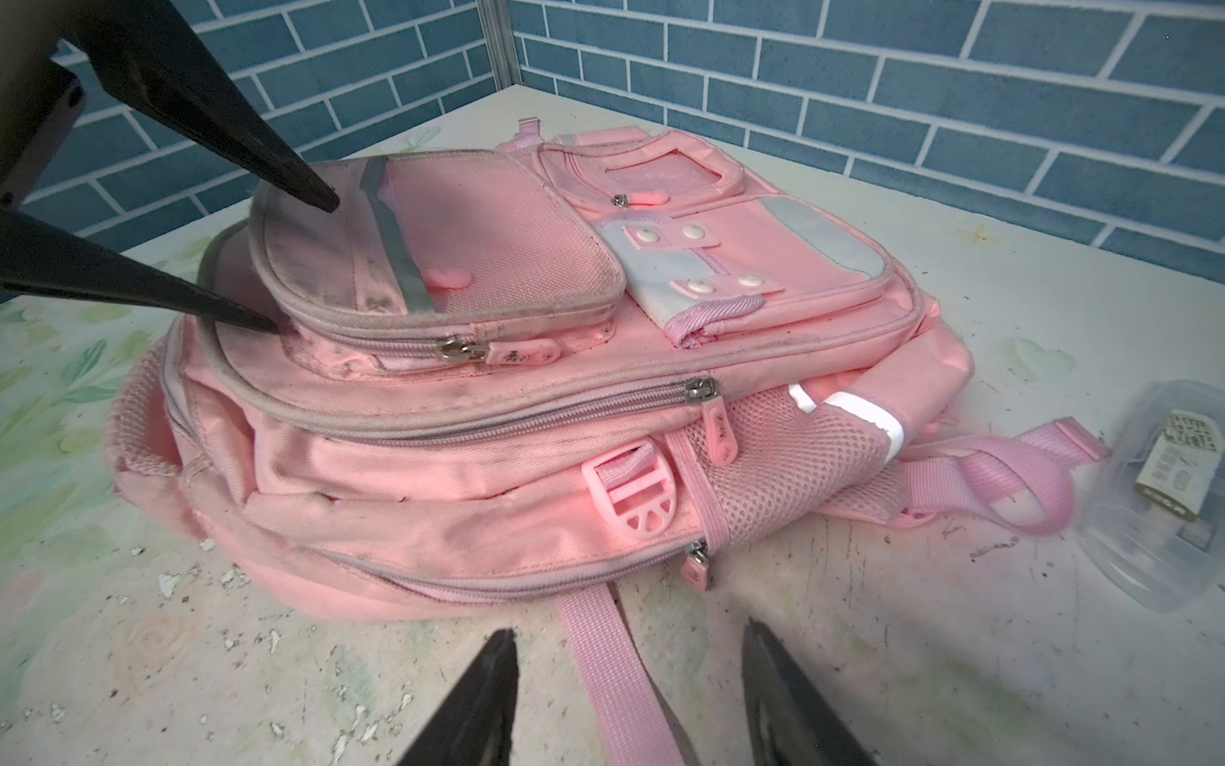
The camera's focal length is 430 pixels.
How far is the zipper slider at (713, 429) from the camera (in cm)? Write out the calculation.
True span ~ 3.8 cm
Endpoints: (696, 378), (726, 465)
Apparent span = sqrt((726 - 696)**2 + (465 - 378)**2) = 92 px
Depth = focal length * true span / apparent span = 430 * 3.8 / 92 = 17.8 cm
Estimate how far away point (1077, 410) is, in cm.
25.8
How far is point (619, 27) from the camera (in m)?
0.55
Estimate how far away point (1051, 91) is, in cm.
33.9
